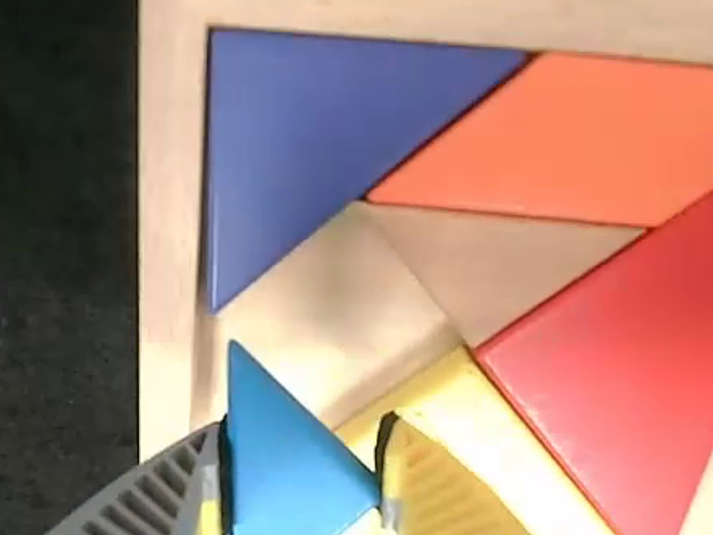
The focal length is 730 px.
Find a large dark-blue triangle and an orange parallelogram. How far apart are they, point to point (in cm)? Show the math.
Large dark-blue triangle: at (309, 134), depth ≈ 12.2 cm
Orange parallelogram: at (616, 134), depth ≈ 12.0 cm
Offset across the image ≈ 5.0 cm
Depth offset = 12.2 - 12.0 = 0.2 cm
Straight-line distance = √(offset across the image² + depth offset²) = √(5.0² + 0.2²) = 5.0 cm
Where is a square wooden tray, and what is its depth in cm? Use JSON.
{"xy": [173, 199], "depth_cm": 12.7}
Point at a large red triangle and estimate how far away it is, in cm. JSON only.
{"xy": [647, 390], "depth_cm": 13.8}
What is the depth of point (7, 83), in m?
0.13
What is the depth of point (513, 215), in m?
0.13
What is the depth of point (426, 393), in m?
0.14
